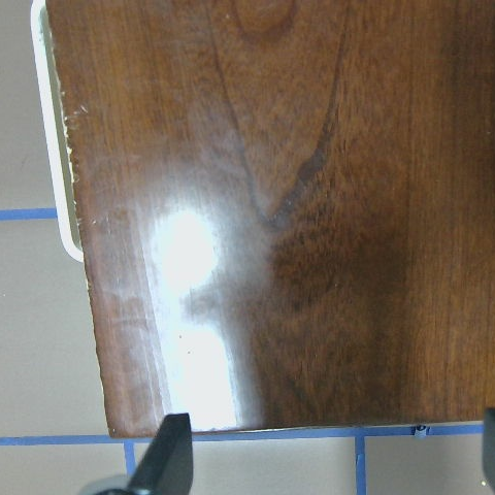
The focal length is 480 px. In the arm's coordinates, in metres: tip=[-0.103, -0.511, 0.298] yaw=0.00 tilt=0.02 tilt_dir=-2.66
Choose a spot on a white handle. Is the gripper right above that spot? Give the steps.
White handle: at (53, 135)
Going straight down, the gripper lands at: (325, 336)
Offset right in the image ≈ -0.165 m
Offset up in the image ≈ 0.114 m
Image right, in the arm's axes = (cos(yaw), sin(yaw)) = (cos(0.00), sin(0.00)) = (1.000, 0.000)
Image up, in the arm's axes = (-sin(yaw), cos(yaw)) = (0.000, 1.000)
Move = offset right · image right + offset up · image up = -0.165 · (1.000, 0.000) + 0.114 · (0.000, 1.000) = (-0.165, 0.114) m
Target = tip + move = (-0.103, -0.511) + (-0.165, 0.114) = (-0.268, -0.397) m
Length of the move = √((-0.165)² + 0.114²) = 0.201 m
Lined up (within 0.02 m)? 0.201 ≥ 0.02, so no
